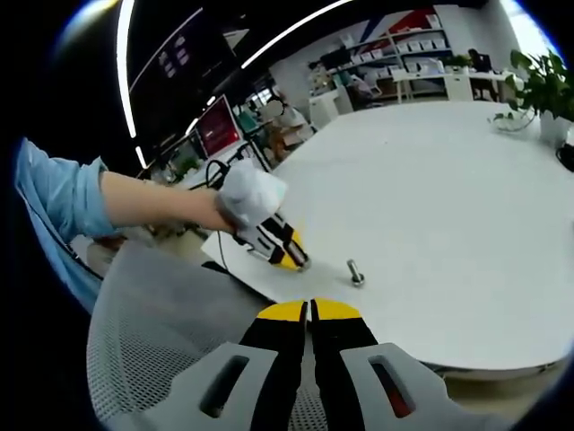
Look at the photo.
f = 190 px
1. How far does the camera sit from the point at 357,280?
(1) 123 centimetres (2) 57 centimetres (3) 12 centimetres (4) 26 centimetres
4
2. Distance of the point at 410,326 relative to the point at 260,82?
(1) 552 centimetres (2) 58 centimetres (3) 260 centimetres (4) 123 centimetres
1
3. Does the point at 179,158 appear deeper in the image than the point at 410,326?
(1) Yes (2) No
1
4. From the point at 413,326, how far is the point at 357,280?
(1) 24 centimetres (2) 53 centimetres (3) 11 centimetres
3
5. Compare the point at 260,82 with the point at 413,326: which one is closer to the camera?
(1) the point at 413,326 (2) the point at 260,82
1
